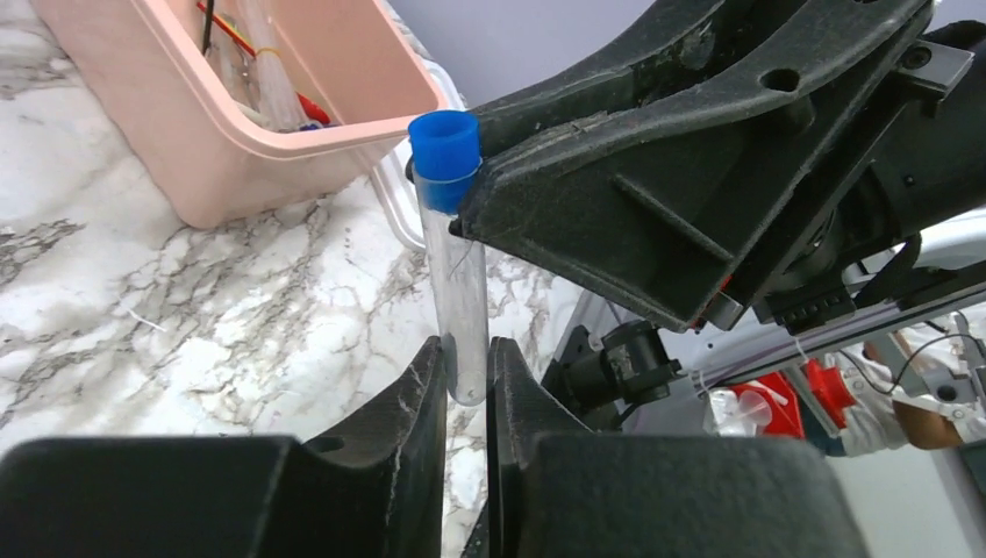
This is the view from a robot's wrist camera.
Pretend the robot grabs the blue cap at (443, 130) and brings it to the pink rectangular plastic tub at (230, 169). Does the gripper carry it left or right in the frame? left
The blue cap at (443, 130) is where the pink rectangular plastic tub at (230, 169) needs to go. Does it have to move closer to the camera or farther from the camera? closer
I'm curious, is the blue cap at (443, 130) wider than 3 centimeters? nope
